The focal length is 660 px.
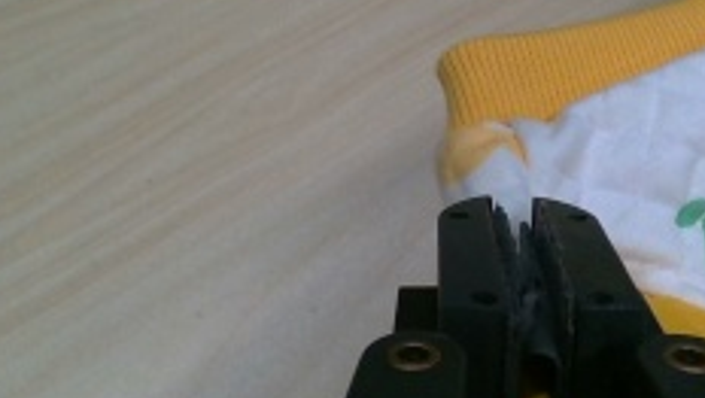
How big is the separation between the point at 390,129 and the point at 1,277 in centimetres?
11.3

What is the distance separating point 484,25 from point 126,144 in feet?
0.399

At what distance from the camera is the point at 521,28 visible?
0.740 feet

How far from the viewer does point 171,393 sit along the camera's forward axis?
0.559 feet

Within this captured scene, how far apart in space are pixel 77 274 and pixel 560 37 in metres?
0.140

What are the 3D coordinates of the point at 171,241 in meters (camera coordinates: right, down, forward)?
(-0.049, 0.012, 0.191)

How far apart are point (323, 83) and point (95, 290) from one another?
0.296 ft

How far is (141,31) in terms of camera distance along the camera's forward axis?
0.231 m

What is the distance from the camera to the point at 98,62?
0.225m

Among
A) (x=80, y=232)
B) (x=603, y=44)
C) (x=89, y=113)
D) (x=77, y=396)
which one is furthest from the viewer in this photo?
(x=89, y=113)

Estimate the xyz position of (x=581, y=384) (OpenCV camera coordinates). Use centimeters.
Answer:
(2.7, 2.2, 7.3)

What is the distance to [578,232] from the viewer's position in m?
0.088

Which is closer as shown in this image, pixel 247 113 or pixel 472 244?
pixel 472 244

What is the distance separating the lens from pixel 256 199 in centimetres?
19.7

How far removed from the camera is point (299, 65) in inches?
8.70

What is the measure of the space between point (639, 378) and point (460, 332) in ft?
0.069

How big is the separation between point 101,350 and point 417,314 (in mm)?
118

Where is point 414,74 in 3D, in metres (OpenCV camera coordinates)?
(0.021, -0.041, 0.217)

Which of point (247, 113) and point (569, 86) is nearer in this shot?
point (569, 86)

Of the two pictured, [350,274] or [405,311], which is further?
[350,274]

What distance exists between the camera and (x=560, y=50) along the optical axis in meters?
0.117

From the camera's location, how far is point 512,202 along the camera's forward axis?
10.4 cm

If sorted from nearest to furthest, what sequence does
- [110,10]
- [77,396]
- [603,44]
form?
[603,44] → [77,396] → [110,10]
